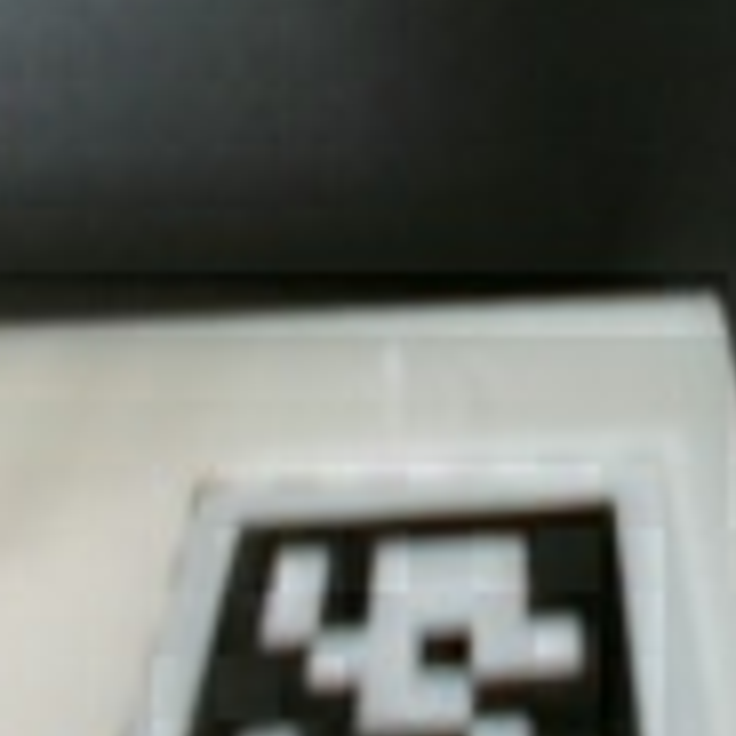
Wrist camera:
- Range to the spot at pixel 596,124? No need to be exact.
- 10 cm
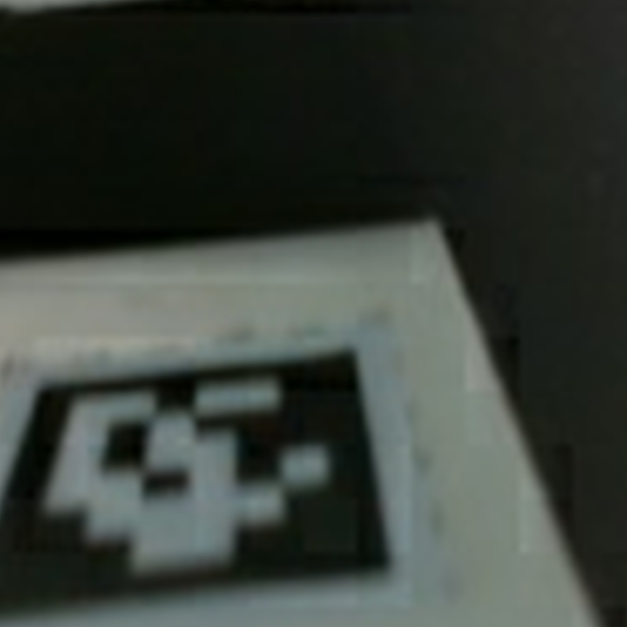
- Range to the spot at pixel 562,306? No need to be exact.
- 9 cm
